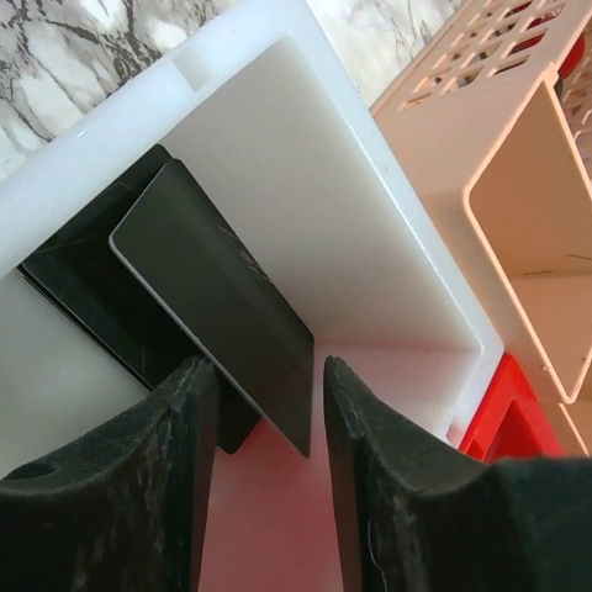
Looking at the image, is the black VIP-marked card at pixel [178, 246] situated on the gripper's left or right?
Horizontally, the black VIP-marked card at pixel [178, 246] is offset from the gripper to the left.
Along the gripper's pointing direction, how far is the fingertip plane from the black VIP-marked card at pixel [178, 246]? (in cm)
The black VIP-marked card at pixel [178, 246] lies ahead of the gripper tips, along the gripper axis, by 3.8 centimetres.
